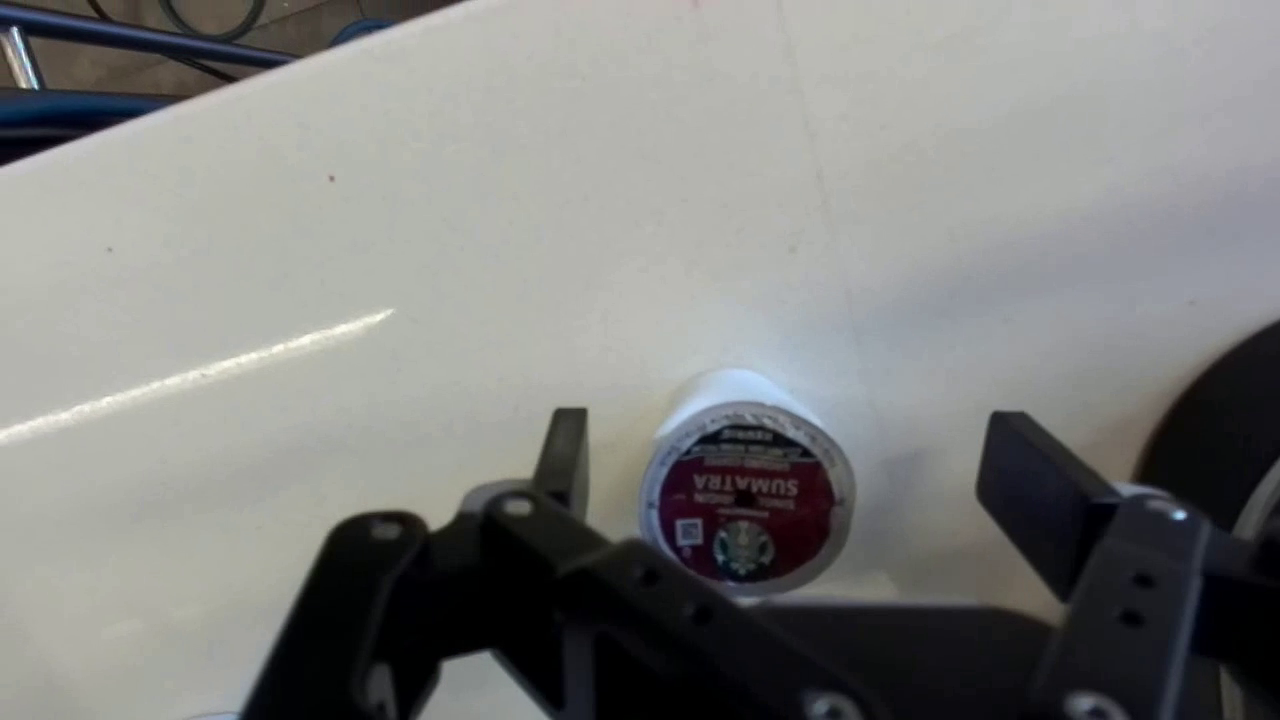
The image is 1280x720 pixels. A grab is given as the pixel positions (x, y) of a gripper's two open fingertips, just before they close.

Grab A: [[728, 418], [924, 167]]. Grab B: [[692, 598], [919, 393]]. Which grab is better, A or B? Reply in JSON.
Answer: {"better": "B", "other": "finger_hits_object"}

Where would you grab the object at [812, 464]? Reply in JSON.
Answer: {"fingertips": [[604, 478], [867, 409]]}

